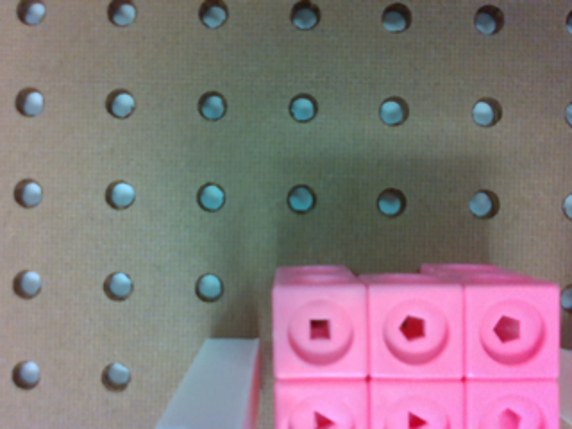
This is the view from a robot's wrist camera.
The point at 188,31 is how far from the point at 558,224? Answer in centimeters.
12
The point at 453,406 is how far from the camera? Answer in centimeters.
12
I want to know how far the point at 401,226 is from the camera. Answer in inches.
6
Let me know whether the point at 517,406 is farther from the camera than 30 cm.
No.
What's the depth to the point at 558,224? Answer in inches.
6
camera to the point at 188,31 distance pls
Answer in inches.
6
